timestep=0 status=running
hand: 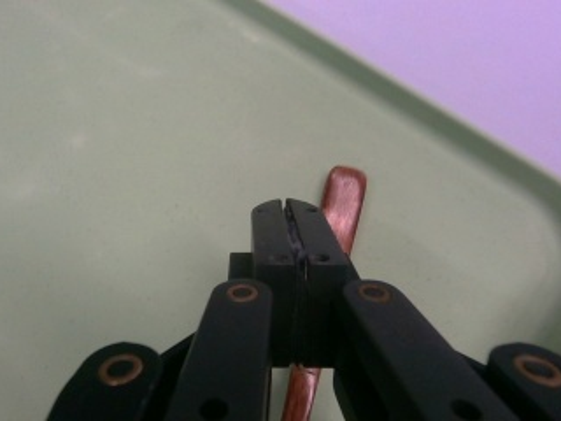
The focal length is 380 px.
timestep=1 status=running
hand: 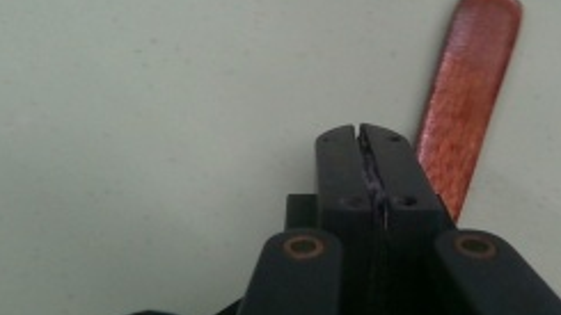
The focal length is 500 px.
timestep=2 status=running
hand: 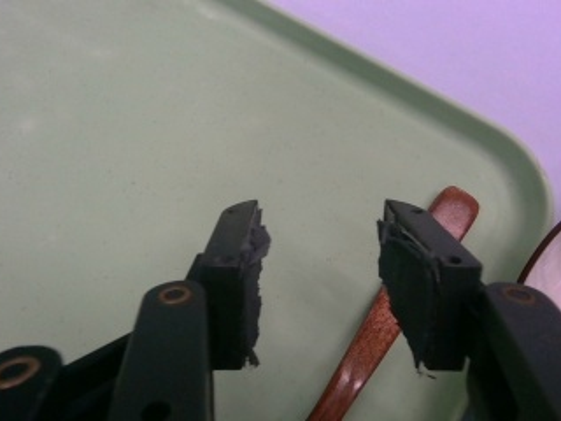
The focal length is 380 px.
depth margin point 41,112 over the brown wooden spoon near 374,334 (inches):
1.7
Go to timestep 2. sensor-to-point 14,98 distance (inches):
7.0
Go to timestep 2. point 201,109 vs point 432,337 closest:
point 432,337
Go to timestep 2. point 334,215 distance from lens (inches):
6.0
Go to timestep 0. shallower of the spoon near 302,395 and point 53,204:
spoon near 302,395
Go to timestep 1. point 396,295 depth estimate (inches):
3.0
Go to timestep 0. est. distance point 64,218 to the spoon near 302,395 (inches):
4.7
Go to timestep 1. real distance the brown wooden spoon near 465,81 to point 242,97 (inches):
2.2
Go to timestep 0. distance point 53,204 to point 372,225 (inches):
5.4
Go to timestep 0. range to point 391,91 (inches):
6.9
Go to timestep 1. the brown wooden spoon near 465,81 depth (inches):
4.6
